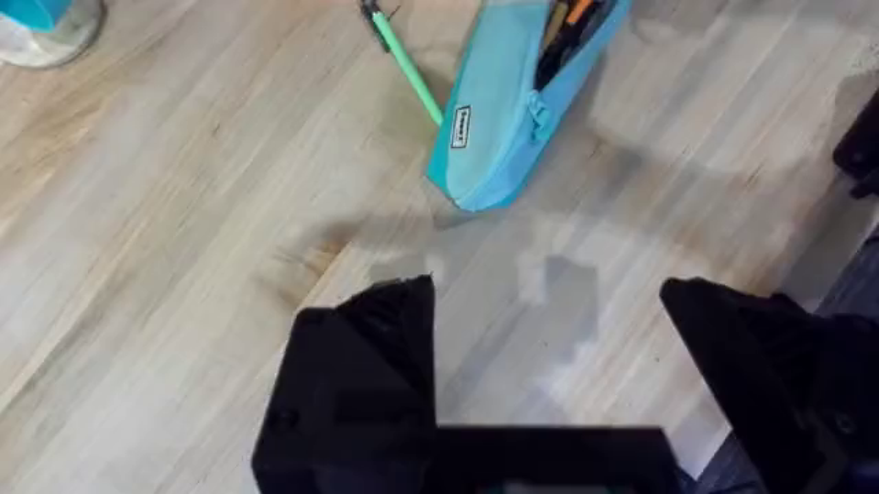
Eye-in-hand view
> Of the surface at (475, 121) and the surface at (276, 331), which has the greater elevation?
The surface at (475, 121).
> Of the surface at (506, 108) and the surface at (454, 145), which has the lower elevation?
The surface at (454, 145).
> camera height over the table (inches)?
16.7 in.
